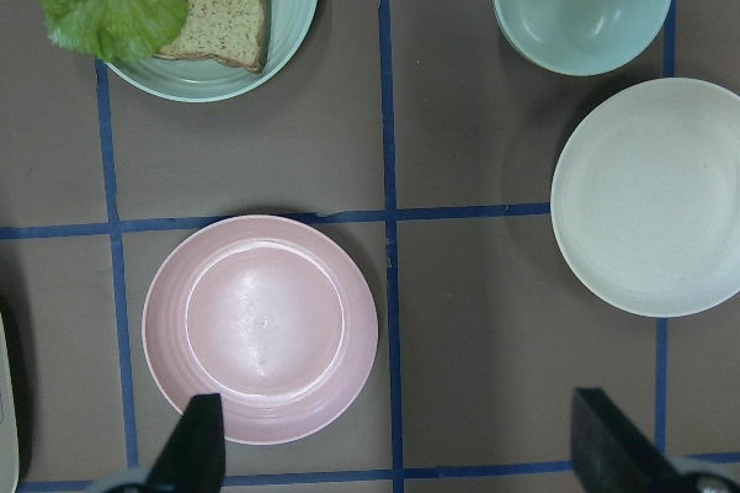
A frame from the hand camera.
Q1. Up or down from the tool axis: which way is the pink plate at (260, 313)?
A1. Down

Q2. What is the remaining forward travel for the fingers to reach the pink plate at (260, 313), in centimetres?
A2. 34.3cm

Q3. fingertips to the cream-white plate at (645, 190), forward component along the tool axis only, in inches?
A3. 13.5in

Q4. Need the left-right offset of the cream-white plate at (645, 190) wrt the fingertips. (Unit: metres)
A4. Right: 0.243m

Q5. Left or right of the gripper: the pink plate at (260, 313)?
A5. Left

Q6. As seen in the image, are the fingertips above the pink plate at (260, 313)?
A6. No

